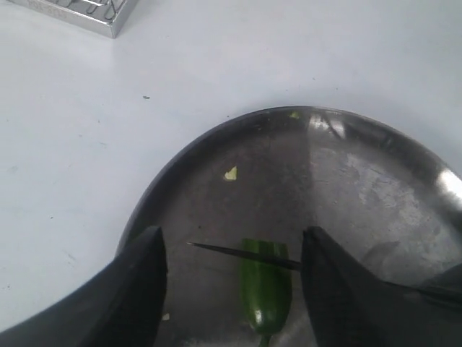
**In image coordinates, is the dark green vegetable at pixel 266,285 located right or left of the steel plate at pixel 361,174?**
Left

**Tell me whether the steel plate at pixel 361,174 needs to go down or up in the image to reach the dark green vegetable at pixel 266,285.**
Down

